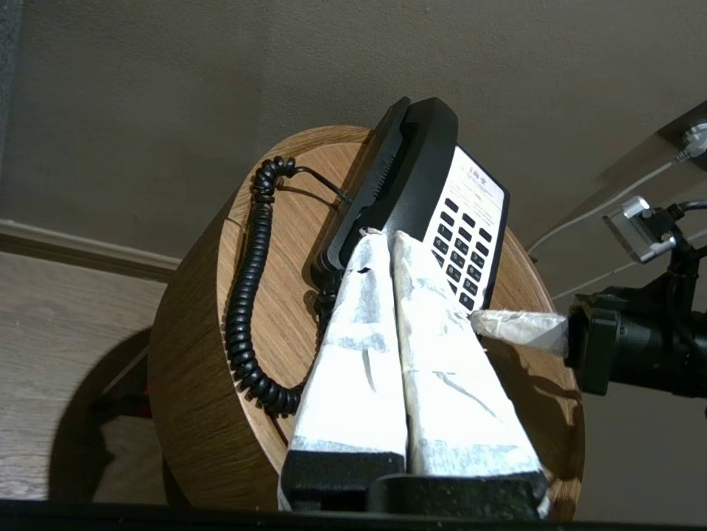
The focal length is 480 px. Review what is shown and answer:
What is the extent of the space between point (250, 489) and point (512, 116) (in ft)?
1.78

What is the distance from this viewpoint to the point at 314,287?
35.8cm

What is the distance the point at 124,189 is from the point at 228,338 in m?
0.51

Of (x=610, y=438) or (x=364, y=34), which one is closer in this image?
(x=364, y=34)

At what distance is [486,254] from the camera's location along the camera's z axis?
43.1 cm

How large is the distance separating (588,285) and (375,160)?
914 millimetres

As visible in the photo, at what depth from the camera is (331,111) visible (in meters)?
0.60

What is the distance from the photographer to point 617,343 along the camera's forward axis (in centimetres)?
32.4

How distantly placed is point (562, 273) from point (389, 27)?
30.35 inches

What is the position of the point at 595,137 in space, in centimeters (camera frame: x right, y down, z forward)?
(34.1, -18.0, 67.9)

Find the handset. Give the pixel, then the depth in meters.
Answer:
(413, 169), 0.398 meters

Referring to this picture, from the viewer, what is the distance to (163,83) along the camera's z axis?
53.7 centimetres

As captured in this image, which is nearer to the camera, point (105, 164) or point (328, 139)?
point (328, 139)

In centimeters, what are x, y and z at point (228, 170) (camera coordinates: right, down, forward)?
(-17.6, -13.4, 67.5)

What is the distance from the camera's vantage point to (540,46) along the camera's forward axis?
0.54m

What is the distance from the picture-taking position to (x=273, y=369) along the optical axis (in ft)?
1.00

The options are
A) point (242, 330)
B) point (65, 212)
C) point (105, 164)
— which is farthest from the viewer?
point (65, 212)

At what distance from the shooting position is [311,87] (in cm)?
56.1
